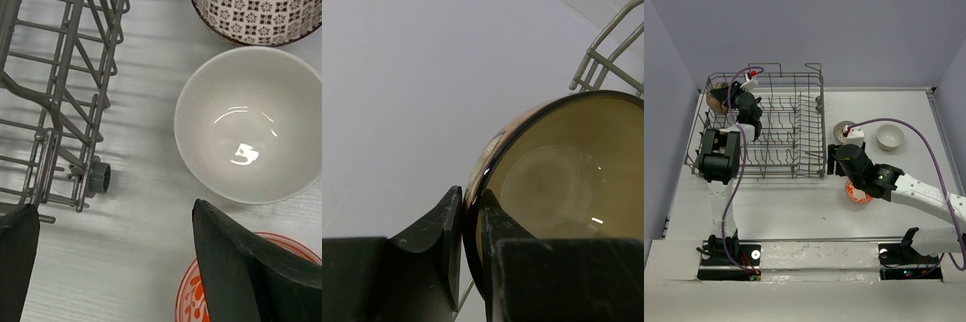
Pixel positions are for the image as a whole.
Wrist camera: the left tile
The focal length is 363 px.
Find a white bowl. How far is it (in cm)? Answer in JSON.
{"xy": [255, 123], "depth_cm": 30.2}
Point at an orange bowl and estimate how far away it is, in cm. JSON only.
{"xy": [196, 320], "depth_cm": 26.6}
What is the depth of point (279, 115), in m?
0.294
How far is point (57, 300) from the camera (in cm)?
31.3
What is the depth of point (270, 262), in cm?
8.3
